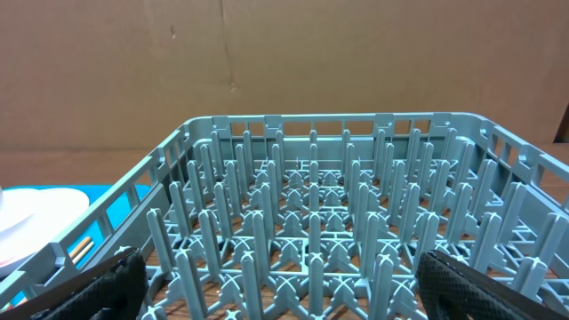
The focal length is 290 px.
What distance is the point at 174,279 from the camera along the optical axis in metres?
0.297

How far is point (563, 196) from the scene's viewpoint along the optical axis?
41.6 cm

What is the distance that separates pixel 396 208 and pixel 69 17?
0.671 metres

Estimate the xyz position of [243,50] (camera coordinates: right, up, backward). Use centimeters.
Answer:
(-7.4, 20.7, -55.0)

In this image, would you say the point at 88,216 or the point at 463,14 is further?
the point at 463,14

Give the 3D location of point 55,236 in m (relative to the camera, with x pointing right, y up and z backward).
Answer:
(-0.186, -0.064, -0.235)

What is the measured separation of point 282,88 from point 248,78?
70 mm

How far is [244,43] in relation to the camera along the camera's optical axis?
544 mm

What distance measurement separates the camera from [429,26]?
20.09 inches

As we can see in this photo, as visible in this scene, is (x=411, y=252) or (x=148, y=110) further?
(x=148, y=110)

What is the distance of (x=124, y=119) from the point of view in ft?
2.074

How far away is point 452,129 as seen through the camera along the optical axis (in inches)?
18.59

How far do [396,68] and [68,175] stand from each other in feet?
2.195

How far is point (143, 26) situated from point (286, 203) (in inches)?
17.09

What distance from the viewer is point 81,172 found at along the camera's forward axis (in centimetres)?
57.5

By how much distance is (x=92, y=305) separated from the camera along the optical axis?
0.069 metres

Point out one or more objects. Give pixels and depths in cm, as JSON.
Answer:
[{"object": "grey rack", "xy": [338, 221], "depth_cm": 36.6}]

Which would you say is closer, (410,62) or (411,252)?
(411,252)
